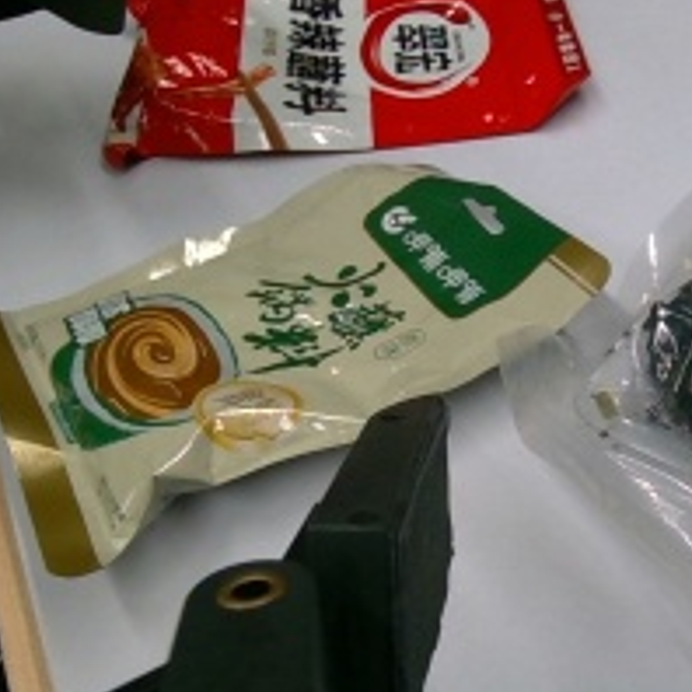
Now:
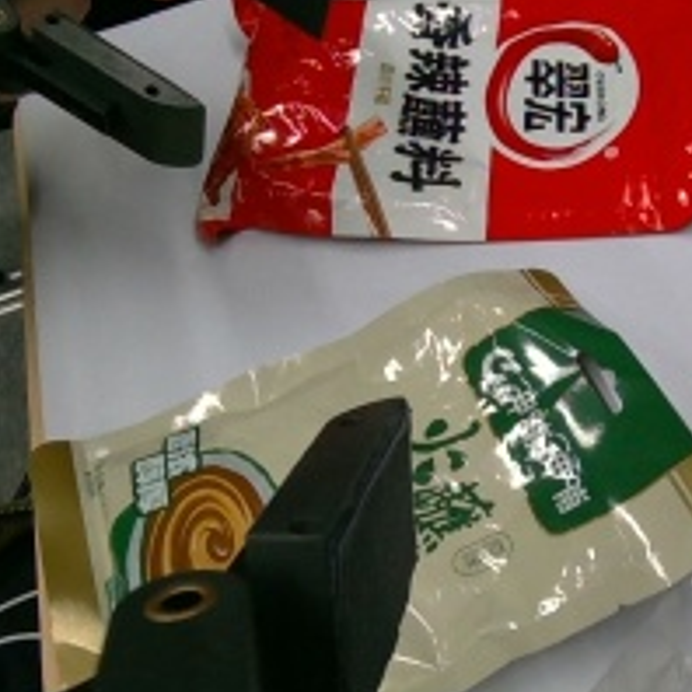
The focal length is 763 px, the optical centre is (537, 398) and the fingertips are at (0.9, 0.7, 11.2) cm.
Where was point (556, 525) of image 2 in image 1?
[459, 312]
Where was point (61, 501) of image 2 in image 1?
out of view
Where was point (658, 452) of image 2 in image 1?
[536, 248]
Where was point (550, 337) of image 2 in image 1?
[437, 195]
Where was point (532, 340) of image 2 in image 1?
[422, 199]
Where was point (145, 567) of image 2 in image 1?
[91, 380]
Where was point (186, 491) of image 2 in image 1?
[123, 324]
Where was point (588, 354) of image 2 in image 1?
[470, 200]
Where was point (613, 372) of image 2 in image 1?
[493, 207]
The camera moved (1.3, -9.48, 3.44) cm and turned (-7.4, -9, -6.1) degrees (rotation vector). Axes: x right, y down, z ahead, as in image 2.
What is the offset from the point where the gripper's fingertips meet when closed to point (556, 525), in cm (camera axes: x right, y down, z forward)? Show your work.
Match in image 1: (459, 312)
Lens distortion: small
Corrected for the turn = (459, 312) rotated by (7.4, 9, 6.1) degrees = (594, 209)
Shift in y = 209 - 525 = -316 px
Pixels from centre = 209 - 398 = -189 px
Depth = (focal length × move down - pixels from centre × move ahead) / shift = (763 × (-9.48) - (-189) × 3.44) / (-316) = (-7233.24 - (-650.16)) / (-316) = -6583.08 / (-316) = 20.8 cm
Right of the camera = (x - centre x) × depth / focal length = (556 - 537) × 20.8 / 763 = 0.5 cm
Down from the camera = (y - centre y) × depth / focal length = (525 - 398) × 20.8 / 763 = 3.5 cm
Offset = (right, down, depth) - fingertips = (0.5, 3.5, 20.8) - (0.9, 0.7, 11.2) = (-0.4, 2.8, 9.6) cm
Between the fingers? no
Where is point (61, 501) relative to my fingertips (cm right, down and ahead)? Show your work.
Match in image 1: out of view, so can't triangulate
Depth ≈ 22.7 cm
Right of the camera = (x - centre x) × depth / focal length = (61 - 537) × 22.7 / 763 = -14.2 cm
Down from the camera = (y - centre y) × depth / focal length = (501 - 398) × 22.7 / 763 = 3.1 cm
Offset = (right, down, depth) - fingertips = (-14.2, 3.1, 22.7) - (0.9, 0.7, 11.2) = (-15.1, 2.4, 11.5) cm
Between the fingers? no
